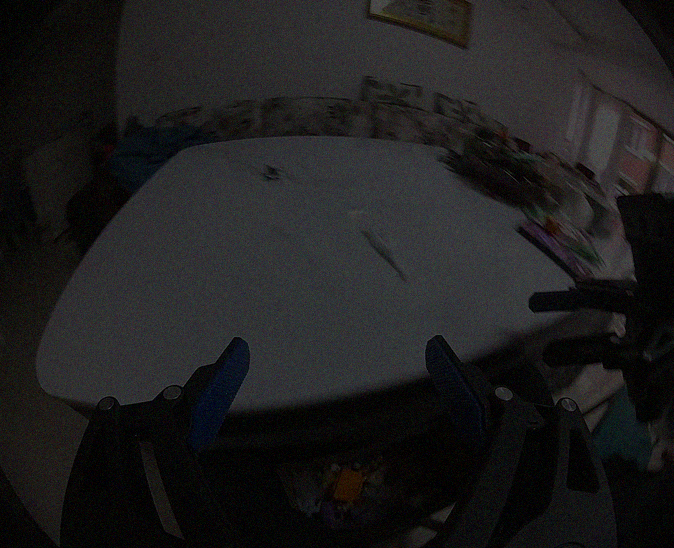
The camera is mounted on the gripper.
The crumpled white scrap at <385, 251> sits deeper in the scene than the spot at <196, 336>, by 9.1cm.
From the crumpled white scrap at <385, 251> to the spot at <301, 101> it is 159.4cm.
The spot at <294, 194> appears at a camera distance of 32.0cm.
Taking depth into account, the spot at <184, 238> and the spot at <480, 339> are 28.3cm apart.
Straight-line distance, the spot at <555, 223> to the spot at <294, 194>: 43.7cm.
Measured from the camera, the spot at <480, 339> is 16.7cm away.
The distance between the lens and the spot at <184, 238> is 23.2cm.
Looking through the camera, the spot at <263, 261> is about 21.8cm away.
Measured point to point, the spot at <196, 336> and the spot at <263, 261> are 8.9cm apart.
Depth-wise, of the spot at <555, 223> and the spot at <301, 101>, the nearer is the spot at <555, 223>.
